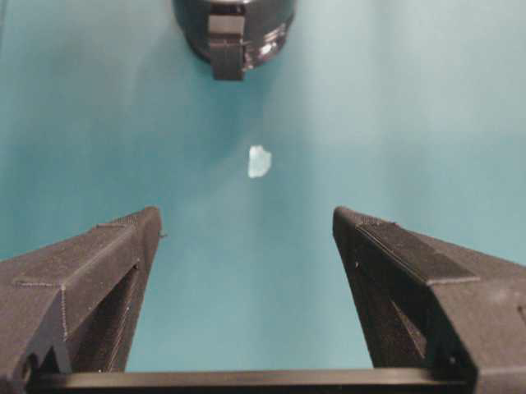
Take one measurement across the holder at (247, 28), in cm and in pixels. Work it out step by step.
Actual size ≈ 5.6 cm
Opposite edges: (186, 40), (284, 40)
Apparent size = 284 - 186 = 98 px
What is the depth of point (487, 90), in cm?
30.2
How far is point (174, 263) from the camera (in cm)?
27.3
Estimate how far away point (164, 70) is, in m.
0.307
